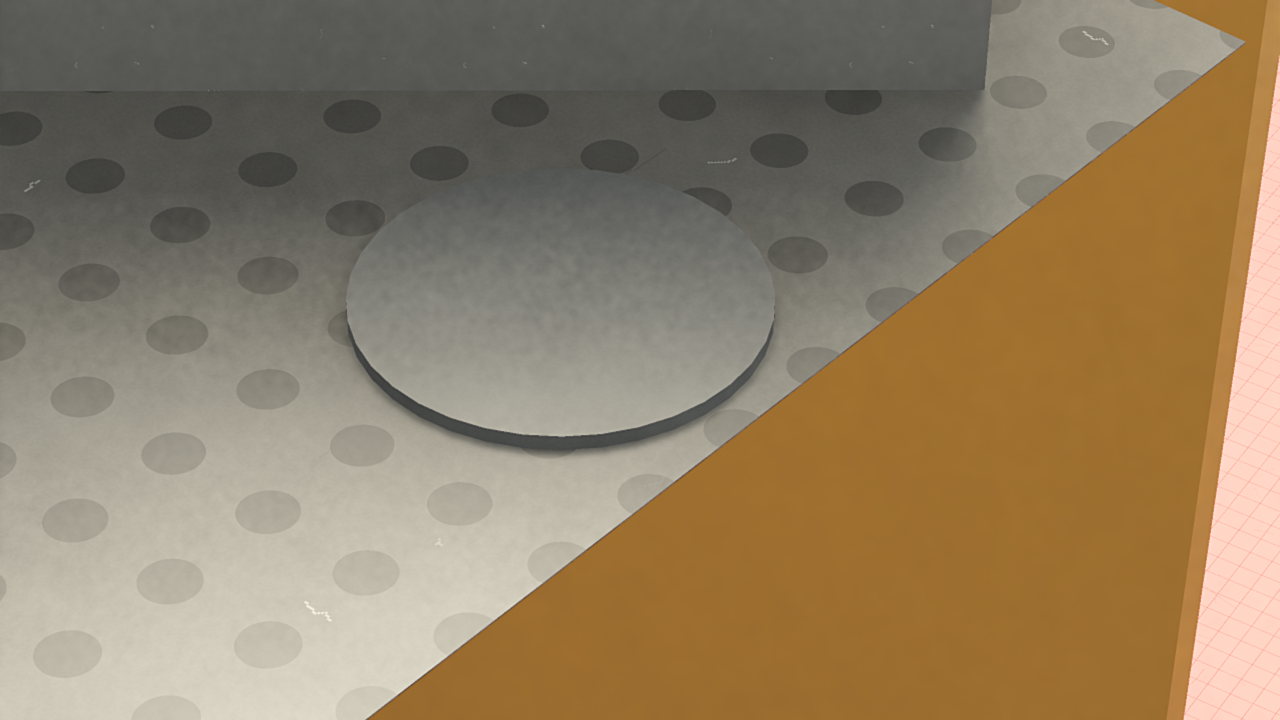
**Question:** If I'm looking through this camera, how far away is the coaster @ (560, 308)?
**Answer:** 87.8 centimetres

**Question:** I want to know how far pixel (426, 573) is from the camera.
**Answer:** 81.3 centimetres

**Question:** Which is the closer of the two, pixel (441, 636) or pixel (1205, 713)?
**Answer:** pixel (441, 636)

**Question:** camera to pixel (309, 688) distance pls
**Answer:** 78.5 centimetres

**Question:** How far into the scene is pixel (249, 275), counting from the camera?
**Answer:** 89.2 centimetres

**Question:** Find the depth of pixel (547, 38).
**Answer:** 94.2 centimetres

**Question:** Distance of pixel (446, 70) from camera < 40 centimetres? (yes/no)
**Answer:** no

